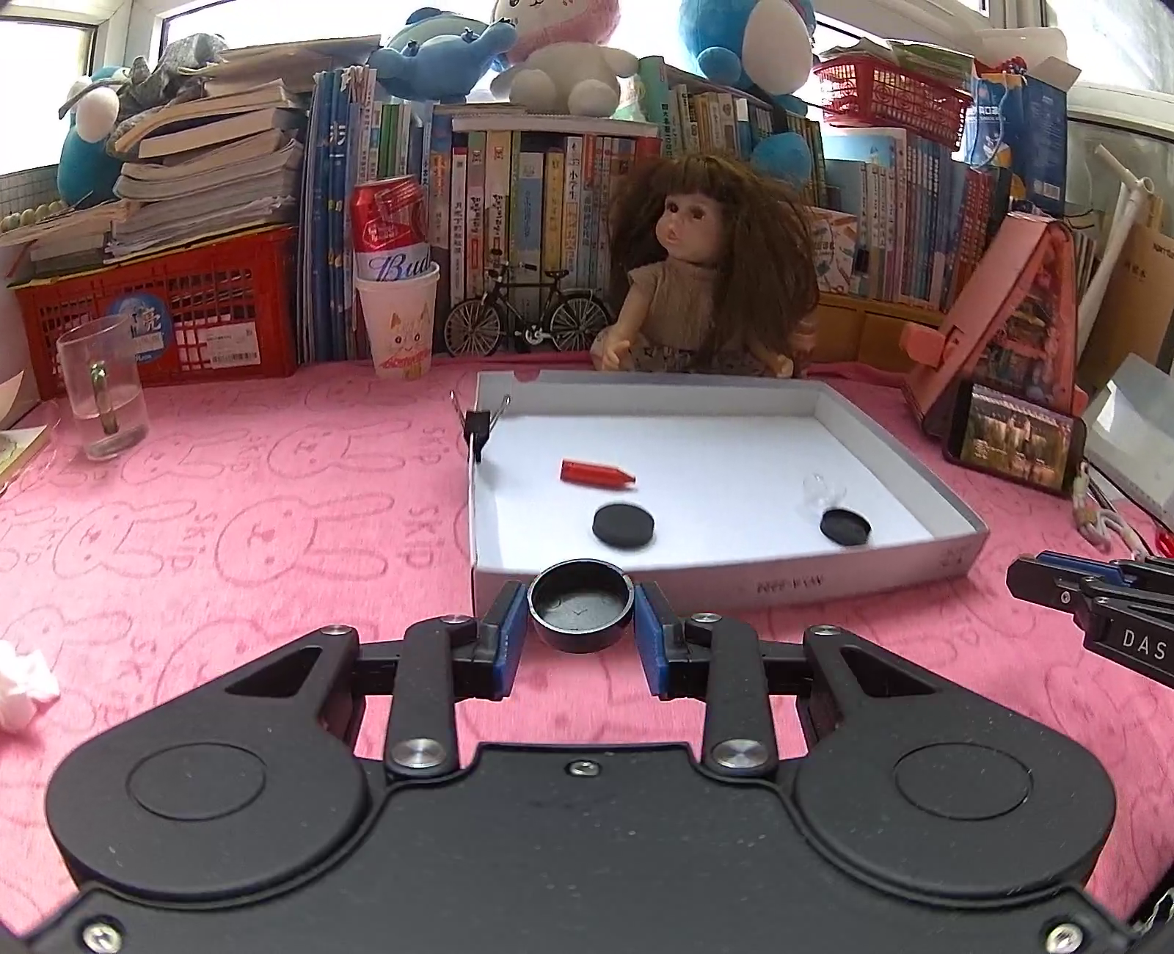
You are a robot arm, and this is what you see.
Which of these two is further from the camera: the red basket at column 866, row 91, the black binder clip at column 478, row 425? red basket
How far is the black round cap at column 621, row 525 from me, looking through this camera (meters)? 0.297
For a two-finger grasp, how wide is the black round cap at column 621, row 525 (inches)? 1.3
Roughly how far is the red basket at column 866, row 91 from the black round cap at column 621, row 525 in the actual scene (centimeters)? 63.4
